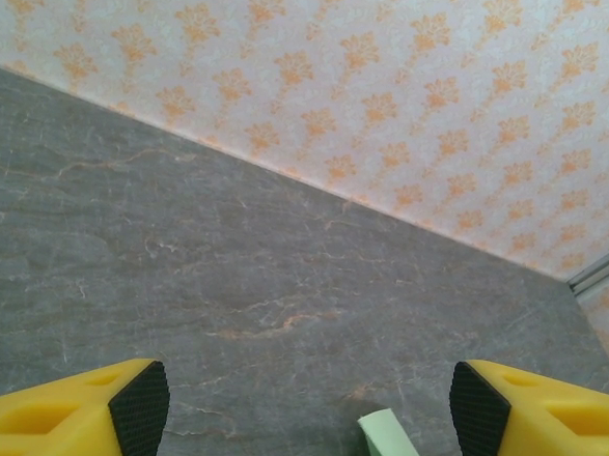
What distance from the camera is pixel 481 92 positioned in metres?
0.61

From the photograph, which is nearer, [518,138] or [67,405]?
[67,405]

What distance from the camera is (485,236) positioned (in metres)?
0.82

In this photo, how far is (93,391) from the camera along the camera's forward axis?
0.07 metres

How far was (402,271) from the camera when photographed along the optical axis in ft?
2.14

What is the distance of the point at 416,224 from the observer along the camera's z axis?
76.1 centimetres

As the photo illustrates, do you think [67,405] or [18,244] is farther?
[18,244]

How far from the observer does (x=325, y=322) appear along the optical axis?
1.688 feet

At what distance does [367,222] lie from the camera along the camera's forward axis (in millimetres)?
698

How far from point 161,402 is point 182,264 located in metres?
0.40

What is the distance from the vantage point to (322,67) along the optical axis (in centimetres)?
58.3

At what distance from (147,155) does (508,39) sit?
1.720 ft

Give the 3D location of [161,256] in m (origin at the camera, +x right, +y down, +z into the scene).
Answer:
(-0.166, 0.033, 0.473)

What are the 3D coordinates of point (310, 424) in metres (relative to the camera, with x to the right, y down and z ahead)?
(0.006, 0.203, 0.419)

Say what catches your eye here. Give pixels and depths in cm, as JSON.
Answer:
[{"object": "paper", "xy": [392, 446], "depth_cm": 42.0}]

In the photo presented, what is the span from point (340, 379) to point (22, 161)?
1.481 feet

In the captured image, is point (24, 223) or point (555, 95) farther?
point (555, 95)

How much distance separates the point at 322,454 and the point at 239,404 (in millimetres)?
97
